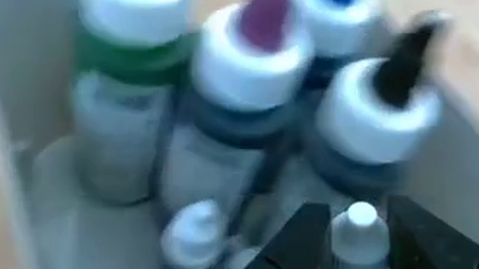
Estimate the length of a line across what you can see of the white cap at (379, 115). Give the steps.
Real span ≈ 2.9 cm
Opposite edges: (329, 89), (421, 137)
Span in pixels = sqrt((421 - 329)^2 + (137 - 89)^2) = 104 px
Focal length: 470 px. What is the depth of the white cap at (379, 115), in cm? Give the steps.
Depth = focal length * real span / span in pixels = 470 * 2.9 / 104 = 13.1 cm
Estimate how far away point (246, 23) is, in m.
0.12
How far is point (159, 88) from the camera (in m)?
0.14
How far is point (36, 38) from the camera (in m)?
0.14
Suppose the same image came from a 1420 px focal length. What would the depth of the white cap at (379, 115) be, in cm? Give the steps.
Depth = focal length * real span / span in pixels = 1420 * 2.9 / 104 = 39.6 cm
